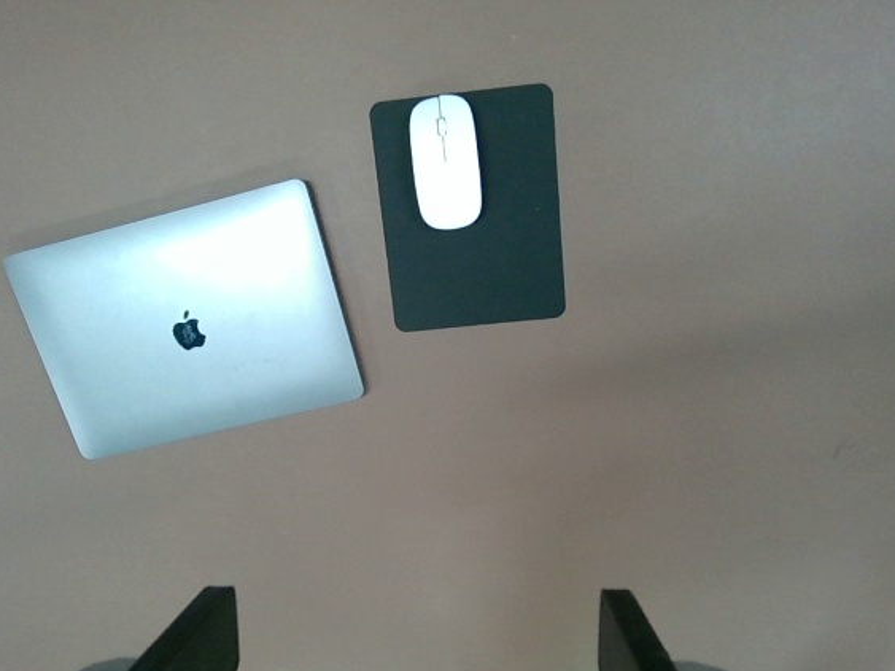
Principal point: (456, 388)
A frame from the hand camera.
Question: Using the camera axes x right, y down, z forward, what are the x, y, z coordinates of the white mouse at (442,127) in centimeters?
Answer: (-1.2, -22.7, 53.5)

Question: Report x, y, z in centimeters for the silver laptop, relative to the camera, with axes x right, y down, z forward.
Answer: (-25.7, -6.5, 59.6)

